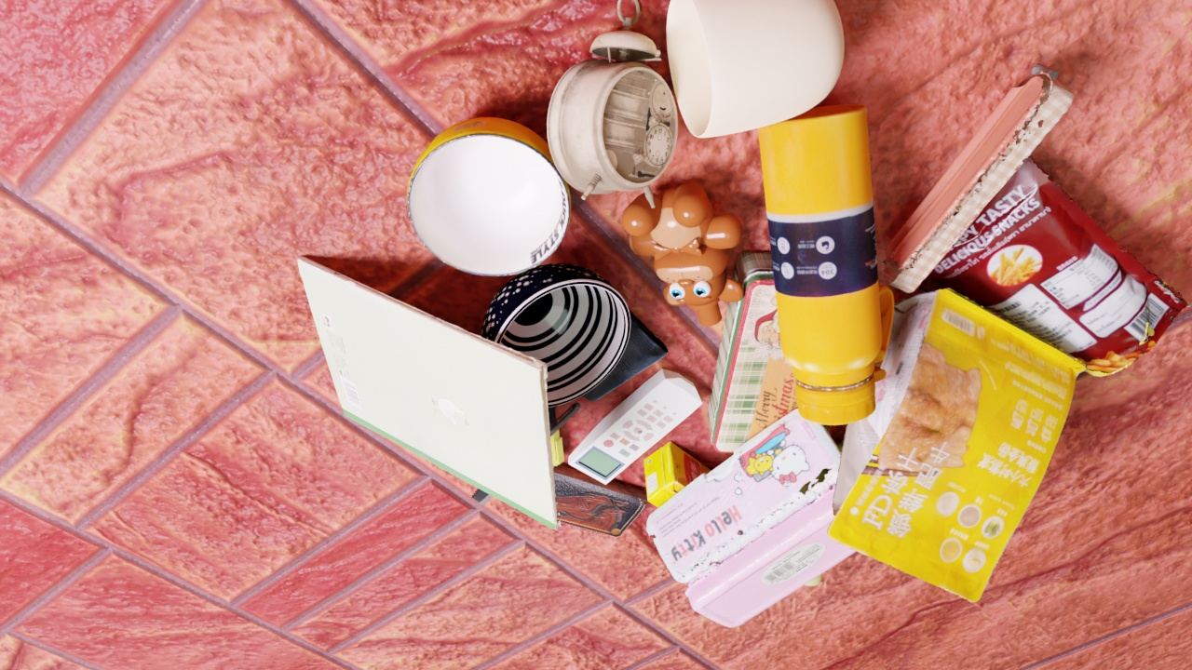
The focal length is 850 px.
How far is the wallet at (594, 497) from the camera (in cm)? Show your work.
Endpoints: (553, 481), (646, 506)
True size ≈ 9.9 cm
Apparent size = √((646 - 553)² + (506 - 481)²) = 96 px
Distance from the camera = focal length · true size / apparent size = 850 · 9.9 / 96 = 87.7 cm
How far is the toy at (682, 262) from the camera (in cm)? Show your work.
Endpoints: (637, 197), (720, 321)
True size ≈ 11.9 cm
Apparent size = √((720 - 637)² + (321 - 197)²) = 149 px
Distance from the camera = focal length · true size / apparent size = 850 · 11.9 / 149 = 67.9 cm
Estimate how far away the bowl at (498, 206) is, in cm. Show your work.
Endpoints: (406, 196), (569, 196)
True size ≈ 12.0 cm
Apparent size = 569 - 406 = 163 px
Distance from the camera = focal length · true size / apparent size = 850 · 12.0 / 163 = 62.6 cm
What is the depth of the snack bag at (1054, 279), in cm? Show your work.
Endpoints: (978, 214), (1144, 355)
True size ≈ 18.1 cm
Apparent size = √((1144 - 978)² + (355 - 214)²) = 218 px
Distance from the camera = focal length · true size / apparent size = 850 · 18.1 / 218 = 70.6 cm
